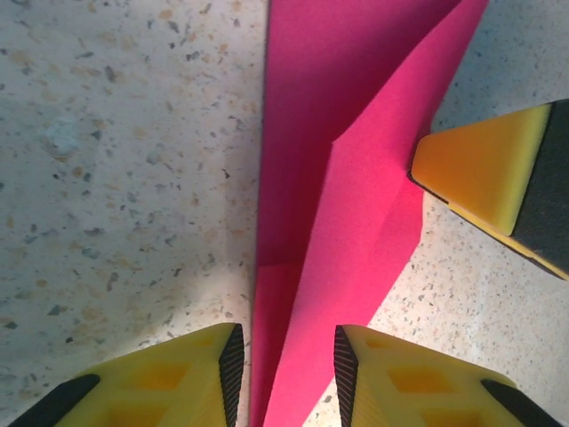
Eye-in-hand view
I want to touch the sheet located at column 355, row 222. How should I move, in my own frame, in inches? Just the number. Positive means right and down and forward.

[+0.8, -0.7, +1.3]

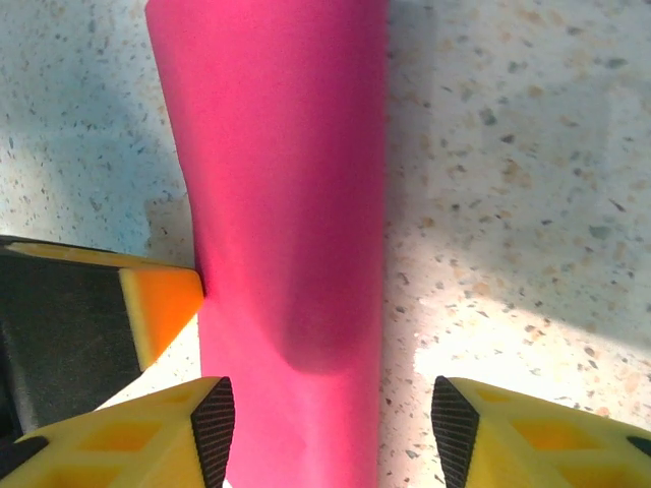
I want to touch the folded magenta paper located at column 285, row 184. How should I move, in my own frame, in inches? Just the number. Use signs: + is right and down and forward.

[-0.5, -1.6, +1.4]

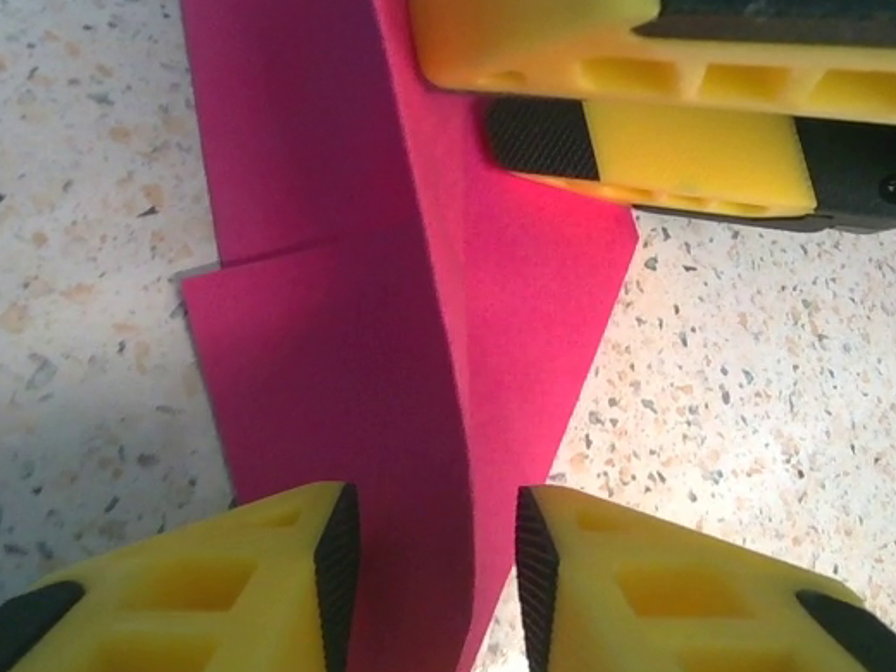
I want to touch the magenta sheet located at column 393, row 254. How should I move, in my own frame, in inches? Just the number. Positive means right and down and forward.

[-0.3, -0.9, +1.3]

